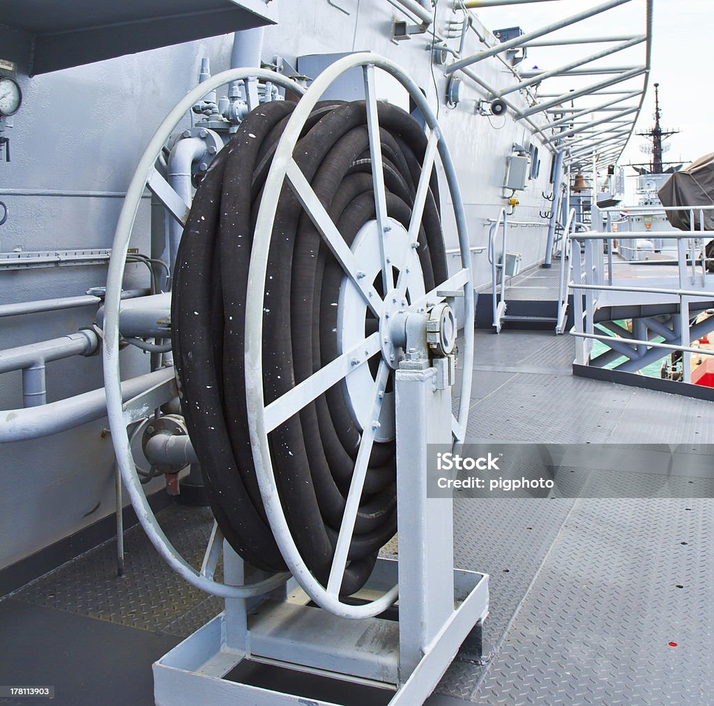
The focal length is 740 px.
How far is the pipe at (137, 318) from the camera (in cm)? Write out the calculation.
Edges: (95, 317), (170, 315)
Physical size ~ 24.1 cm
Size in pixels = sqrt((170 - 95)**2 + (317 - 315)**2) = 75 px
Depth = focal length * physical size / size in pixels = 740 * 24.1 / 75 = 237.8 cm
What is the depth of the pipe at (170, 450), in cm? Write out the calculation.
Edges: (143, 453), (195, 453)
Physical size ~ 21.1 cm
Size in pixels = 195 - 143 = 52 px
Depth = focal length * physical size / size in pixels = 740 * 21.1 / 52 = 300.3 cm
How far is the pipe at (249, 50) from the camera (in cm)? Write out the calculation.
Edges: (247, 29), (247, 67)
Physical size ~ 19.4 cm
Size in pixels = 67 - 29 = 38 px
Depth = focal length * physical size / size in pixels = 740 * 19.4 / 38 = 377.8 cm
